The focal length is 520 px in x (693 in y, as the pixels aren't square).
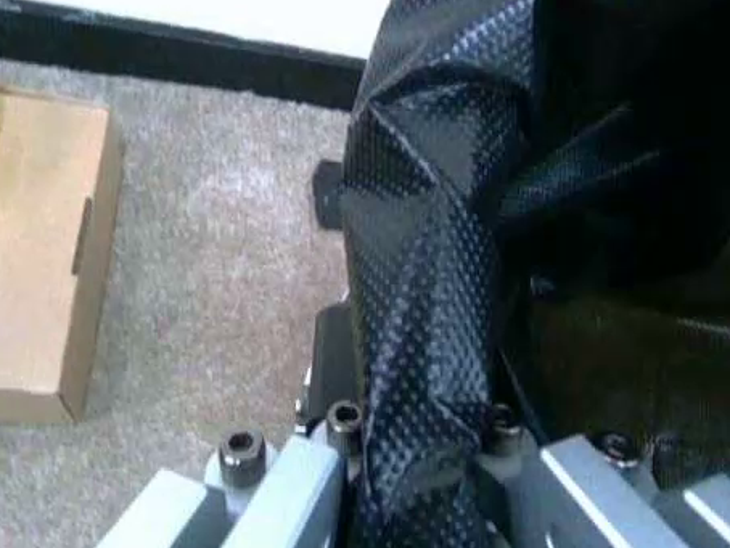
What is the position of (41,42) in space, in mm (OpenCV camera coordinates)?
(-294, -158, 464)

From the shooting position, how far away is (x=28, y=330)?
34.0cm

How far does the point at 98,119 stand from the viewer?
41.0 cm

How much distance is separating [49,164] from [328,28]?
0.252 metres

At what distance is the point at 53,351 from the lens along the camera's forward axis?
33.9 cm

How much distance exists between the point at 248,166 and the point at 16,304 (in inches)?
8.54

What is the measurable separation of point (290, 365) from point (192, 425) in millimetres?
86

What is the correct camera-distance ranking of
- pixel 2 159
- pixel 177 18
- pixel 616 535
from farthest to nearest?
1. pixel 177 18
2. pixel 2 159
3. pixel 616 535

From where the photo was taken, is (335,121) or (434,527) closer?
(434,527)

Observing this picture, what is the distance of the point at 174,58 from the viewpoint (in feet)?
1.597

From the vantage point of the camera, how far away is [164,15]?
46.0cm

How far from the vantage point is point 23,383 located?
0.327 meters

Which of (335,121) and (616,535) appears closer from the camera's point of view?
(616,535)

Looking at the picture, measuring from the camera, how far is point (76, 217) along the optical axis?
0.377m

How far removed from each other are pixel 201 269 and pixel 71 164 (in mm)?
117

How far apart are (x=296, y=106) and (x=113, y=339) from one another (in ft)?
0.805

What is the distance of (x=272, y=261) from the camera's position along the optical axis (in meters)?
0.467

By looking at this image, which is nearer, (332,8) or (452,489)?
(452,489)

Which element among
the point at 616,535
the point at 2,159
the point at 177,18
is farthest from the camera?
the point at 177,18

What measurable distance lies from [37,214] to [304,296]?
212mm

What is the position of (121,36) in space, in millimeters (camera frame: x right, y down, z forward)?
(-222, -162, 469)

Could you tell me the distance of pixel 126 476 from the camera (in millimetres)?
373

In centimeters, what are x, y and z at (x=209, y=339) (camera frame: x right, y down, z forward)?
(-12.9, 4.1, 42.6)
